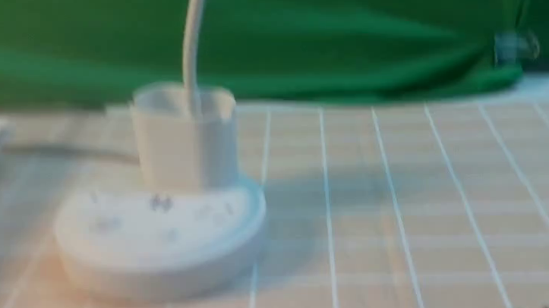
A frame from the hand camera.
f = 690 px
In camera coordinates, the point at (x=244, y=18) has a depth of 645 millimetres.
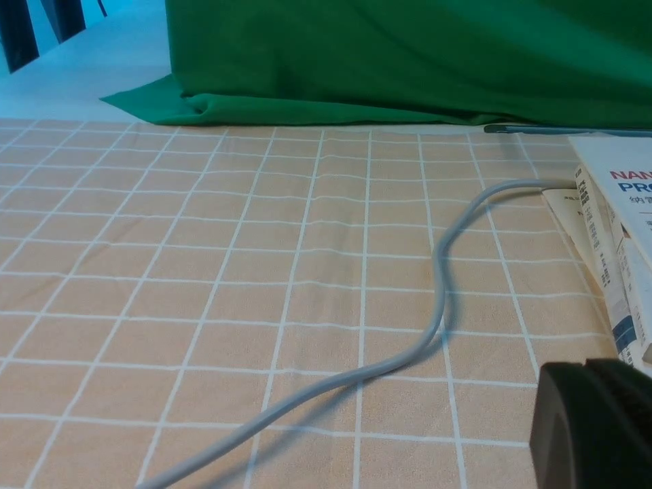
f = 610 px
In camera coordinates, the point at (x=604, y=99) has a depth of 548 millimetres.
